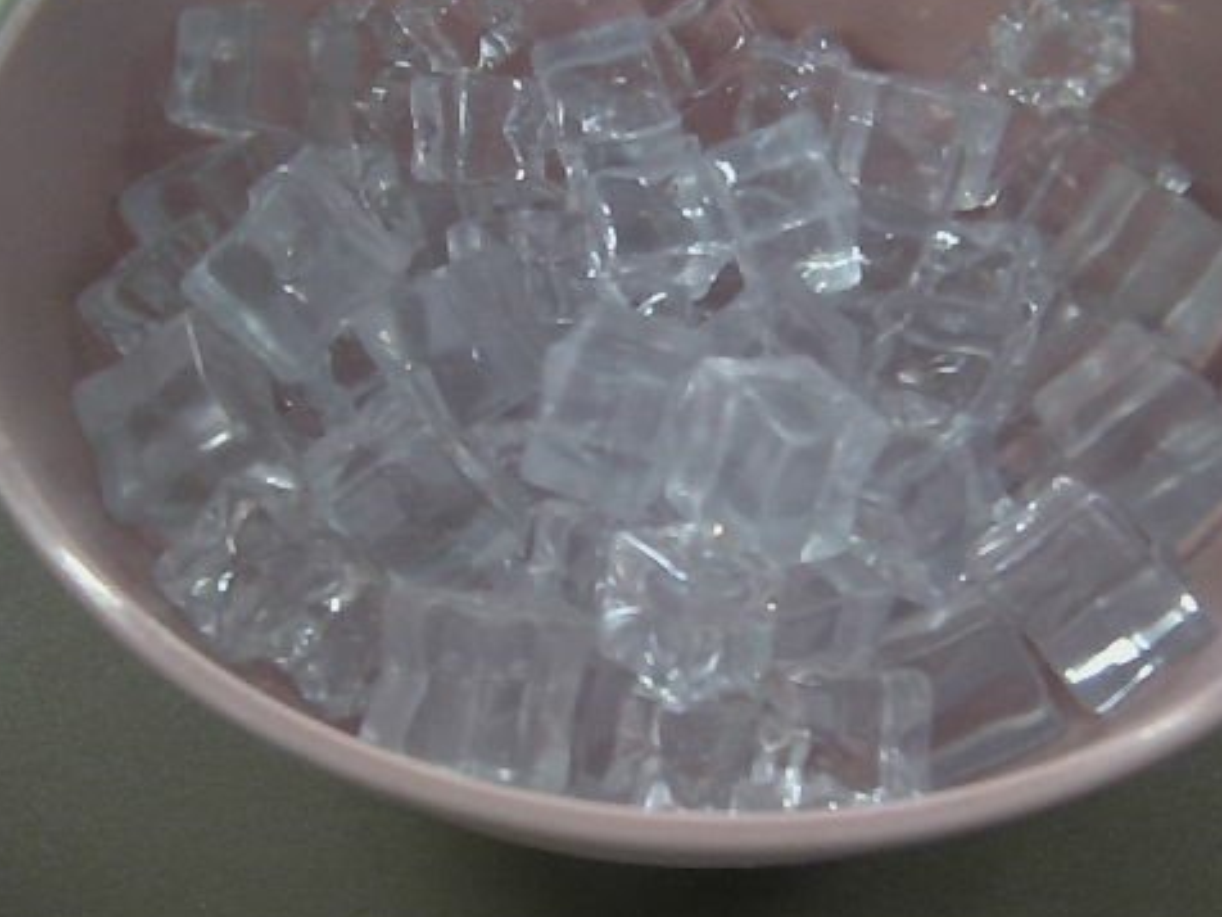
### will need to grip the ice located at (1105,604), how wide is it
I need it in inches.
1.1 in

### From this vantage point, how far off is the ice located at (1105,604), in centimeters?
Roughly 16.1 cm.

